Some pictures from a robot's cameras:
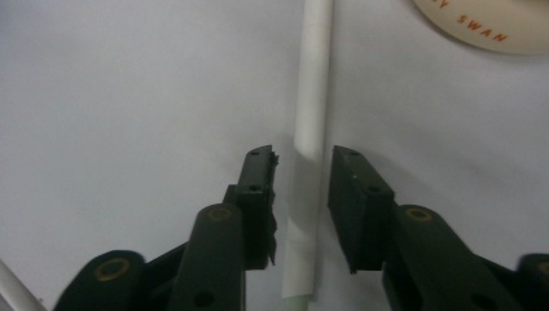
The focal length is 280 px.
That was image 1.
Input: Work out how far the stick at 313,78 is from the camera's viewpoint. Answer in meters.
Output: 0.12 m.
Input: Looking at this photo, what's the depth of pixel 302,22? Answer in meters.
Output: 0.13 m.
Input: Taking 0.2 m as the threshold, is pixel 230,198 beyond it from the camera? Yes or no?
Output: No.
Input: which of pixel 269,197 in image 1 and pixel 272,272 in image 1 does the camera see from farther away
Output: Pixel 272,272 in image 1.
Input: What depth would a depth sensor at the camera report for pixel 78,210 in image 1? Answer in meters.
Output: 0.14 m.
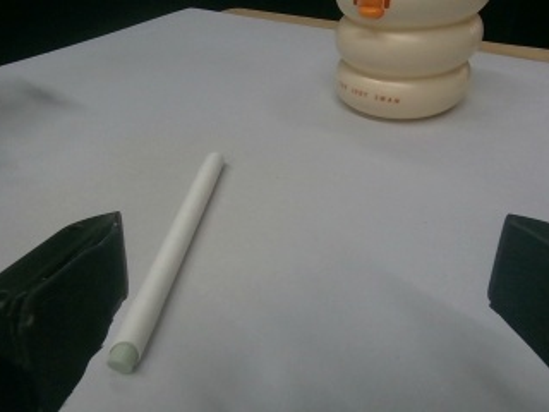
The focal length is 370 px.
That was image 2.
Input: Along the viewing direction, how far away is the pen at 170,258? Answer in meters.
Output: 0.18 m.
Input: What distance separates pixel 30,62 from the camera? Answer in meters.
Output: 0.48 m.
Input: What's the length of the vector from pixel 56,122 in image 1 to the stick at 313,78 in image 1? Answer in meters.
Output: 0.14 m.
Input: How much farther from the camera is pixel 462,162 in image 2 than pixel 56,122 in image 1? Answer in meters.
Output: 0.09 m.
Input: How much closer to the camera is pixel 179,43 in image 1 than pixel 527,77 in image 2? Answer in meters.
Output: 0.18 m.
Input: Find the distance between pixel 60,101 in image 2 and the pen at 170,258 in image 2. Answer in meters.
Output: 0.28 m.
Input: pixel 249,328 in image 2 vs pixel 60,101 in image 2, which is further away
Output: Pixel 60,101 in image 2.
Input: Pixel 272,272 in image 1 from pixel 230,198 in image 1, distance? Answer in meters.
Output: 0.06 m.
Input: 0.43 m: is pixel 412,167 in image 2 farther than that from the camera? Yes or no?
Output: No.
